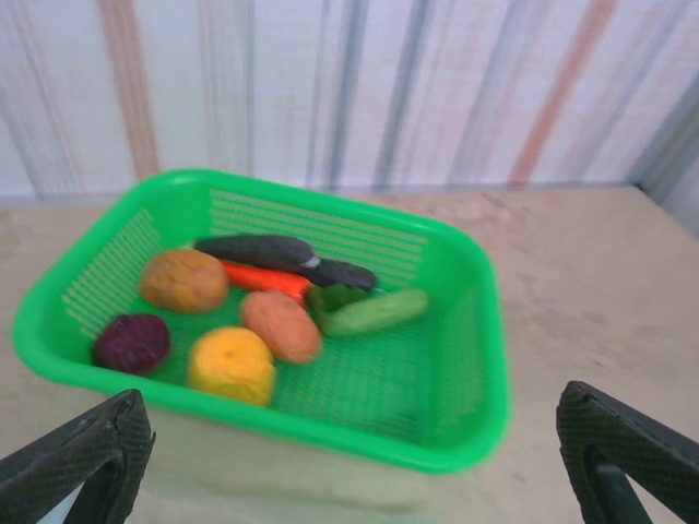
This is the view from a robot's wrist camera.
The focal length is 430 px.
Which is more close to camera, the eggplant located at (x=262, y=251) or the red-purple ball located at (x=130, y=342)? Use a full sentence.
Looking at the eggplant located at (x=262, y=251) and the red-purple ball located at (x=130, y=342), the camera sits closer to the red-purple ball.
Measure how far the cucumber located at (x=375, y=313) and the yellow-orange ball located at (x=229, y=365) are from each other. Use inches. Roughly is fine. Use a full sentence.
The 3D distance between the cucumber located at (x=375, y=313) and the yellow-orange ball located at (x=229, y=365) comes to 6 inches.
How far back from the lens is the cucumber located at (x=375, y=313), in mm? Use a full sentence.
Seen from the camera, the cucumber located at (x=375, y=313) lies at a depth of 438 millimeters.
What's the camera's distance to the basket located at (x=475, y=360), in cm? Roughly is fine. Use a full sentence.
The estimated depth of the basket located at (x=475, y=360) from the camera is 36 centimeters.
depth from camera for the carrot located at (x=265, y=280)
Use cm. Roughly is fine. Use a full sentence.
The camera sees the carrot located at (x=265, y=280) at a depth of 45 centimeters.
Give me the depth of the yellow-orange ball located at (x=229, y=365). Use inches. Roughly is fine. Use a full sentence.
The yellow-orange ball located at (x=229, y=365) is at a depth of 13 inches.
